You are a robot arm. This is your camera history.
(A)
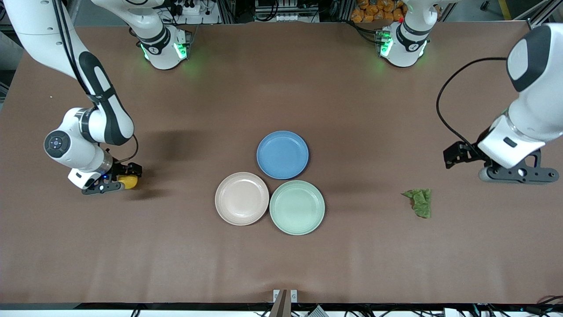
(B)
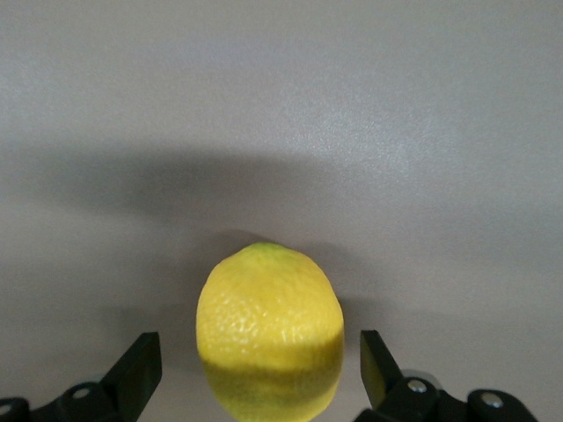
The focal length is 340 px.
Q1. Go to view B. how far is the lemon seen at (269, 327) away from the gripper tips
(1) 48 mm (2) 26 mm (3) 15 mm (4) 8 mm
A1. 1

